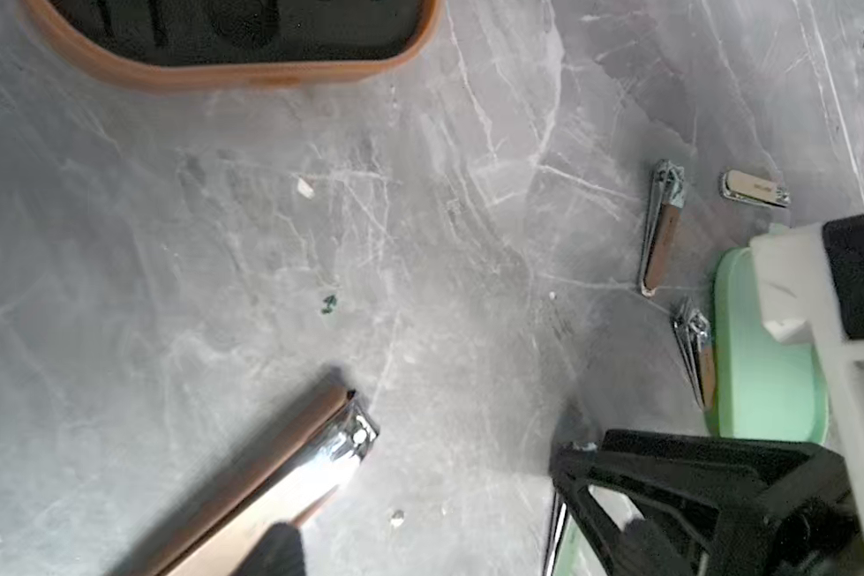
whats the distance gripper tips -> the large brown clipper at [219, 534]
0.086 meters.
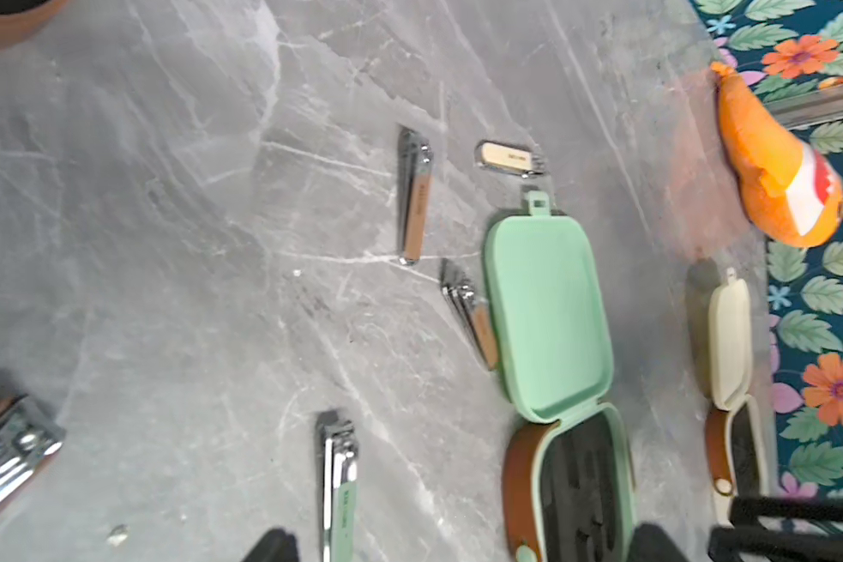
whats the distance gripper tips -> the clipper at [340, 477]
0.140 meters.
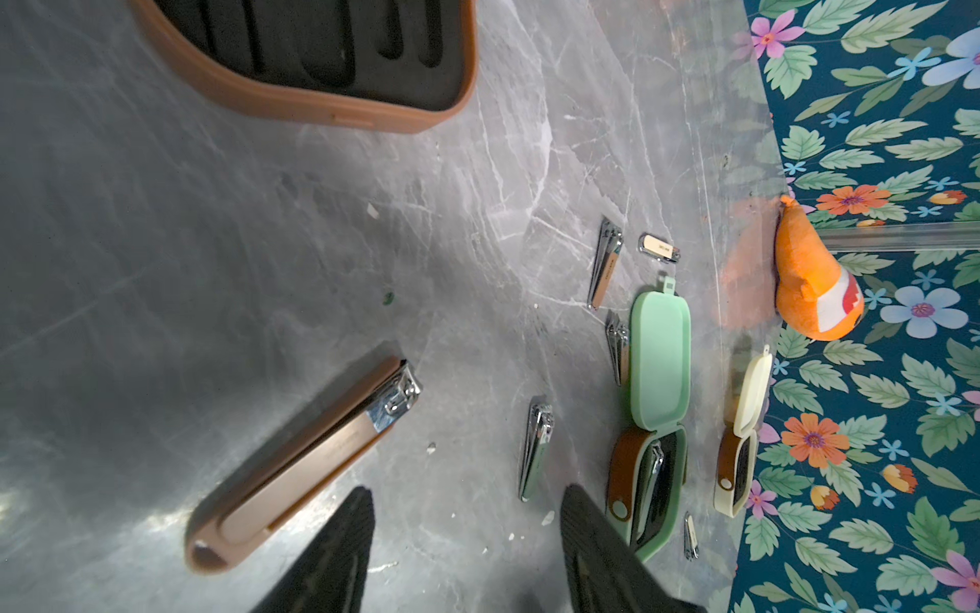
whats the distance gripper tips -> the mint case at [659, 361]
0.263 meters.
